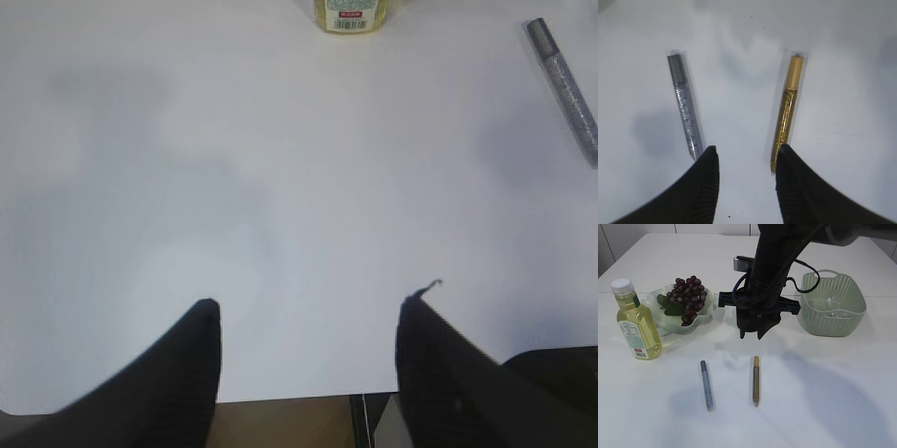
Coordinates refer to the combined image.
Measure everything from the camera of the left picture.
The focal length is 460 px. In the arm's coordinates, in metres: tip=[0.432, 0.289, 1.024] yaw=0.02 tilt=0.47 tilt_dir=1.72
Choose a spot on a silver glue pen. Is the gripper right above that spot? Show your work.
Silver glue pen: pixel (565, 88)
Spot straight below the gripper: (323, 280)
Offset right in the picture ≈ 0.192 m
Offset up in the picture ≈ 0.154 m
Picture right, in the arm's axes = (cos(yaw), sin(yaw)) = (cos(0.02), sin(0.02)) = (1.000, 0.020)
Picture up, in the arm's axes = (-sin(yaw), cos(yaw)) = (-0.020, 1.000)
Move = offset right * picture right + offset up * picture up = 0.192 * (1.000, 0.020) + 0.154 * (-0.020, 1.000) = (0.189, 0.158) m
Goal = tip + move = (0.432, 0.289) + (0.189, 0.158) = (0.621, 0.447) m
Length of the move = sqrt(0.189^2 + 0.158^2) = 0.246 m
Lined up (within 0.02 m)? 0.246 >= 0.02, so no
